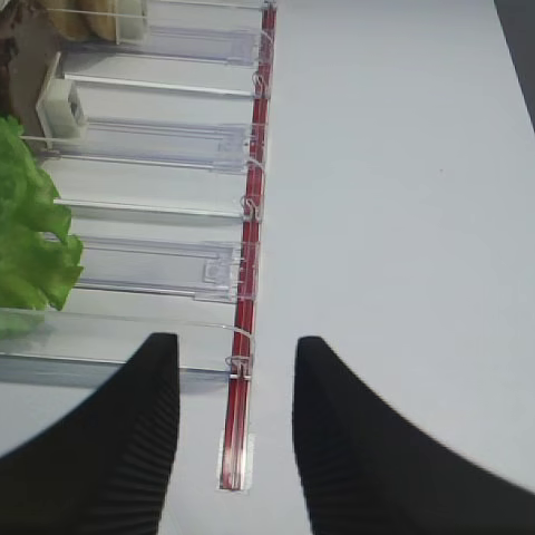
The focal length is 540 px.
Question for the scene: gripper goes 30 centimetres ahead in its facing direction — is the ruffled bright green lettuce leaf near (5, 217) still beyond it? Write 1 for yes and 0 for no.
=> 0
The ruffled bright green lettuce leaf near (5, 217), left or right of the fingertips, and how much? In cm, please. Just the number. Count right as positive.
=> -11.1
